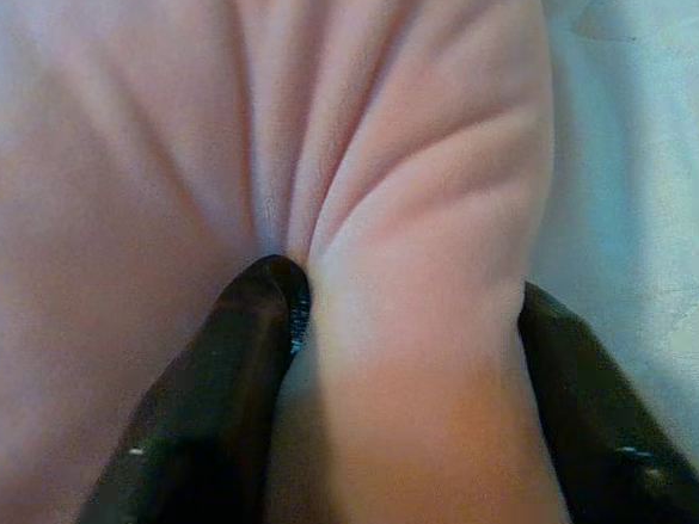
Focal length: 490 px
Query: Could you work out the distance between pixel (x=613, y=186) and pixel (x=447, y=236), in inches? Answer in JSON.
Result: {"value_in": 2.8}
Query: Let me check the distance from pixel (x=423, y=199) to pixel (x=533, y=343). (in inches) Answer in JSON.
Result: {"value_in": 1.1}
Query: How far is pixel (x=533, y=343) from where the picture was taken, in inches? Answer in JSON.
Result: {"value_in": 3.0}
